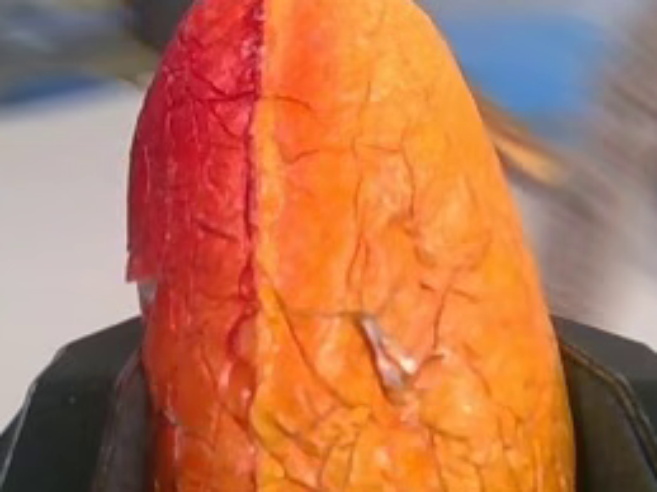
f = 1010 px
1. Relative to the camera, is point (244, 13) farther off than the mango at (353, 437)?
Yes
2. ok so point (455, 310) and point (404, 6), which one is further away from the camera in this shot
Point (404, 6)
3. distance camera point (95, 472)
Roughly 63 mm
